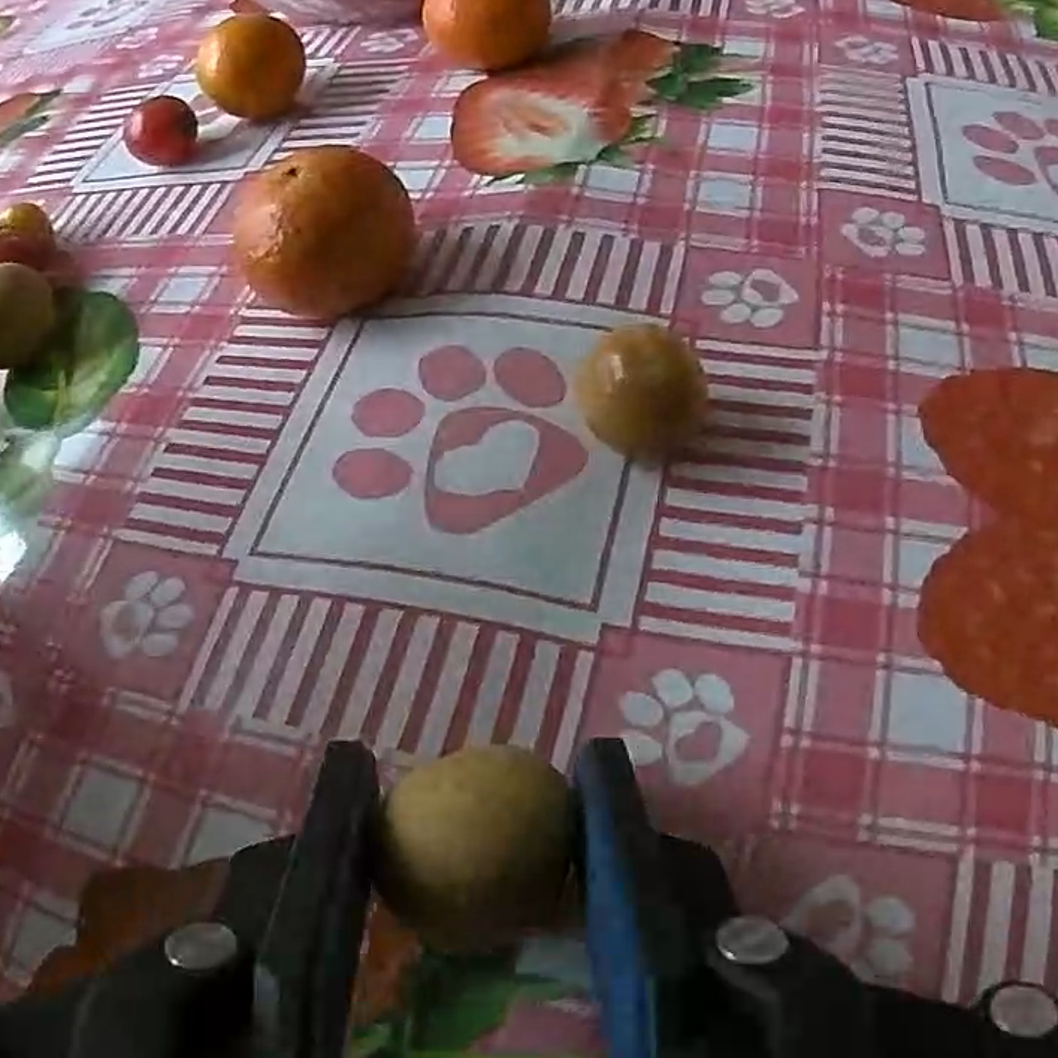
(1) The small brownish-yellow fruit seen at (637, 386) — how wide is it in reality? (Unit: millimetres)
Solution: 23 mm
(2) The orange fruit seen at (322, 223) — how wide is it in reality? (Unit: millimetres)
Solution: 39 mm
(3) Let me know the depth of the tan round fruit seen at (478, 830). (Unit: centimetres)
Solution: 10.0 cm
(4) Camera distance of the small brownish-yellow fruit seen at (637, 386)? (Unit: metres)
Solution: 0.149 m
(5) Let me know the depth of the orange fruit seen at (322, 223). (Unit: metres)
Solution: 0.176 m
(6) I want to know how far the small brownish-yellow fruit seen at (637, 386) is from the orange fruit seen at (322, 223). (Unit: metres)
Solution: 0.074 m
